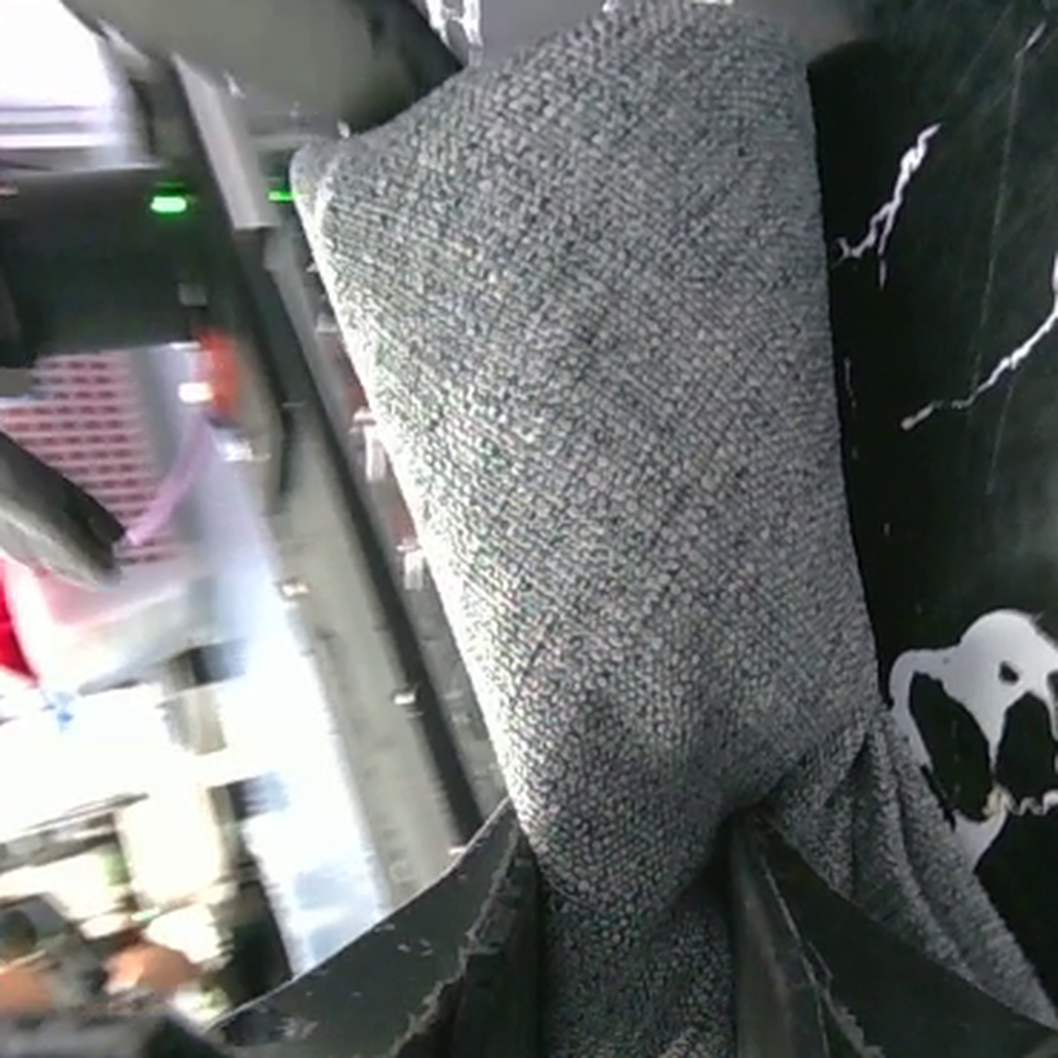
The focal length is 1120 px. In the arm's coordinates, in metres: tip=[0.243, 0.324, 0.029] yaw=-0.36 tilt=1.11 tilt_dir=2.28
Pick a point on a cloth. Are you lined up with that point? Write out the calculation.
Cloth: at (573, 253)
Where the gripper would land if it went straight down: (784, 775)
Offset right in the image ~ 0.012 m, after correcting for the viewing angle (in raw pixels, the point is left of the landing spot)
Offset up in the image ~ 0.072 m
Image right, in the arm's axes = (cos(yaw), sin(yaw)) = (cos(-0.36), sin(-0.36)) = (0.936, -0.352)
Image up, in the arm's axes = (-sin(yaw), cos(yaw)) = (0.352, 0.936)
Move = offset right * image right + offset up * image up = 0.012 * (0.936, -0.352) + 0.072 * (0.352, 0.936) = (0.037, 0.063) m
New position = tip + move = (0.243, 0.324) + (0.037, 0.063) = (0.280, 0.387) m
Length of the move = sqrt(0.037**2 + 0.063**2) = 0.073 m
Lined up (within 0.02 m)? 0.073 >= 0.02, so no
